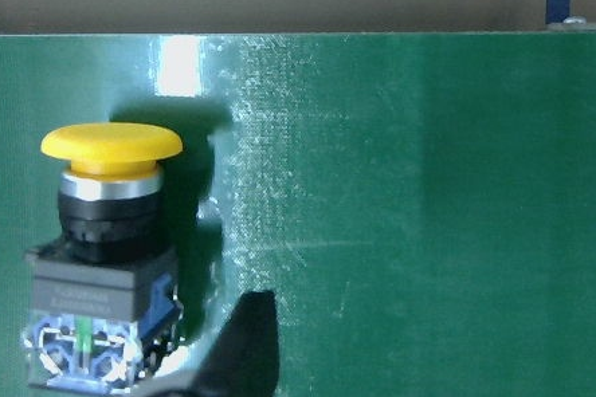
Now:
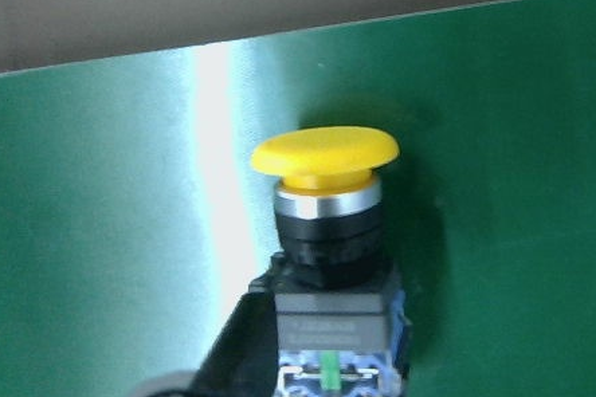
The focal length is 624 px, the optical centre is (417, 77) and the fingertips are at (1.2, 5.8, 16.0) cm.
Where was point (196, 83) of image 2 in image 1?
[160, 69]
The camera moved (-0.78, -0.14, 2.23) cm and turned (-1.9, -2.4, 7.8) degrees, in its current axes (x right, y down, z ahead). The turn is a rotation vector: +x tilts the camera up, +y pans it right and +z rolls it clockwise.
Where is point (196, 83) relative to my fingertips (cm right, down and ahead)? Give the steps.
Match in image 1: (160, 69)
Lens distortion: small
Without the rotation = (160, 69) rotated by (1.9, 2.4, -7.8) degrees = (190, 81)
Parallax in x = 190 - 196 = -6 px, too small to triangulate
Depth ≈ 19.3 cm
Right of the camera = (x - centre x) × depth / focal length = (196 - 417) × 19.3 / 624 = -6.8 cm
Down from the camera = (y - centre y) × depth / focal length = (83 - 77) × 19.3 / 624 = 0.2 cm
From the fingertips = (right, down, depth) - fingertips = (-6.8, 0.2, 19.3) - (1.2, 5.8, 16.0) = (-8.0, -5.6, 3.3) cm
Between the fingers? no
